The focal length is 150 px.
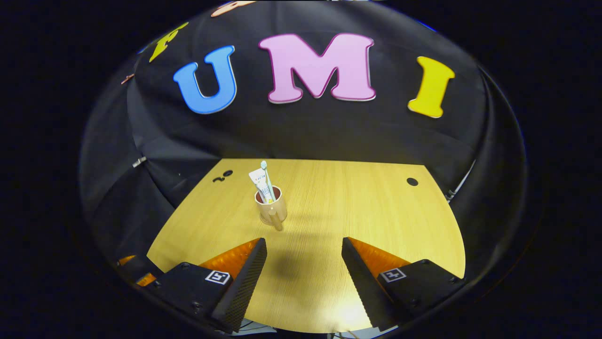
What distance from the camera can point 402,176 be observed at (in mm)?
546

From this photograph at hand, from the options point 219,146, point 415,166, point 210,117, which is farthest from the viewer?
point 219,146

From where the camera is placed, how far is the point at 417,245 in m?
0.29

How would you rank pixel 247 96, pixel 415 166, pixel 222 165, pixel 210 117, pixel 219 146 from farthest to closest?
pixel 222 165, pixel 219 146, pixel 415 166, pixel 210 117, pixel 247 96

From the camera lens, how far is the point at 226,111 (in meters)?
0.50

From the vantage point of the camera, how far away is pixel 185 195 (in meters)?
0.79

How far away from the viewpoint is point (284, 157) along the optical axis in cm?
72.8

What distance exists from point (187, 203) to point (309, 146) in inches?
24.57

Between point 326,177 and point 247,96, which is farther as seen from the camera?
point 326,177

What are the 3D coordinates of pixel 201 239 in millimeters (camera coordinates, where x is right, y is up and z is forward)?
(-333, -249, 379)

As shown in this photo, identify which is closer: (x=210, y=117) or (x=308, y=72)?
(x=308, y=72)

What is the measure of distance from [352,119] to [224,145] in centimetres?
61.0

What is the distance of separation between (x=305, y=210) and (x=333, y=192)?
128 millimetres

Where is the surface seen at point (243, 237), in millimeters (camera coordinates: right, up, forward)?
(-173, -216, 393)

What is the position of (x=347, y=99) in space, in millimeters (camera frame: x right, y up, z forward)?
(154, 280, 429)

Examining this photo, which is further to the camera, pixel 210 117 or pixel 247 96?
pixel 210 117

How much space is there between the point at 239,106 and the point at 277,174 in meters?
0.36

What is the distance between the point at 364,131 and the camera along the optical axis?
52.3 centimetres

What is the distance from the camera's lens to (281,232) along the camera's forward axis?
404 millimetres

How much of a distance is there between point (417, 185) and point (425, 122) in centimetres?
29.7

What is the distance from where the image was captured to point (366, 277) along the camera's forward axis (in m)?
0.07

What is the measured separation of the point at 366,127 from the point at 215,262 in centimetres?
59.3

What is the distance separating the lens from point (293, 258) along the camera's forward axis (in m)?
0.33
